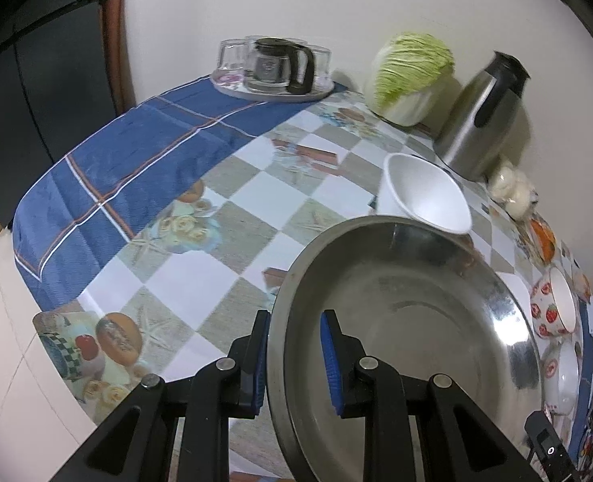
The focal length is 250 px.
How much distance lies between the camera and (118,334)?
0.512ft

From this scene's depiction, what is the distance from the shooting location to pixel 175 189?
253mm

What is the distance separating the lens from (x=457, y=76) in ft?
1.199

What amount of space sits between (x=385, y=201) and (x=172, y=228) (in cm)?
21.3

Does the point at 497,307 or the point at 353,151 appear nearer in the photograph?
the point at 497,307

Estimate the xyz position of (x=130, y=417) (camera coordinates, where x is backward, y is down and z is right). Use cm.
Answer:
(-4.6, 5.1, -4.9)

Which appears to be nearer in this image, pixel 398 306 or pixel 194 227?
pixel 398 306

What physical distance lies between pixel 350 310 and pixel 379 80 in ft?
1.370

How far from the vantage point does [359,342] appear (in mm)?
92

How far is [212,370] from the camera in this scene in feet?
0.229

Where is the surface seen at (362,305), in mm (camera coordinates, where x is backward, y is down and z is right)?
(-157, 43, 44)

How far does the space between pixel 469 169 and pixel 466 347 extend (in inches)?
14.99

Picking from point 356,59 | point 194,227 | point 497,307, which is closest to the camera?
point 497,307

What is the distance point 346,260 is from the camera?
0.163 m

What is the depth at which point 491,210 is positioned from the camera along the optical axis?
1.151ft

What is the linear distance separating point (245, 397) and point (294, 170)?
27.1 cm

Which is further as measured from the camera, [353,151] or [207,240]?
[353,151]

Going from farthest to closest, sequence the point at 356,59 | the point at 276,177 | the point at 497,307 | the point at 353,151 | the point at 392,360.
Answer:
the point at 356,59 > the point at 353,151 > the point at 276,177 > the point at 497,307 > the point at 392,360

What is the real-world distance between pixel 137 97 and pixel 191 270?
1.317 meters

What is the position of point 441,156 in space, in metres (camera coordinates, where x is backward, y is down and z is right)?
(-0.409, -0.171, 0.285)

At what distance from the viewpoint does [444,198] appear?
0.263m

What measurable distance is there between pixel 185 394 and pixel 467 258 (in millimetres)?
213

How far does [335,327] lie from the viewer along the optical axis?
4.02 inches
